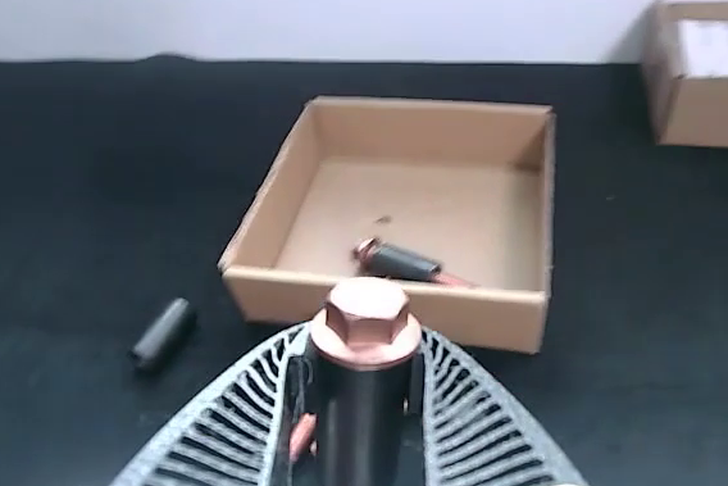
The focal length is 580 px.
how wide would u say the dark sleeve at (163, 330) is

Roughly 0.7in

